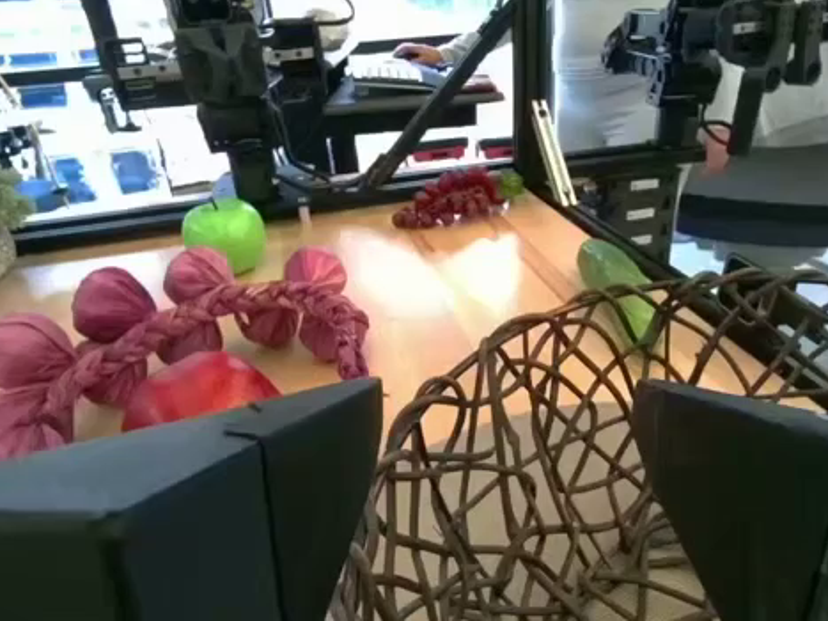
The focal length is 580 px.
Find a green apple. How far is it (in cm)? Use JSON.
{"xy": [224, 224], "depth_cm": 55.8}
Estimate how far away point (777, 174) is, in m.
2.014
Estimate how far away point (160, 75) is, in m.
0.513
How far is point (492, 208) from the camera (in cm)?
71.5
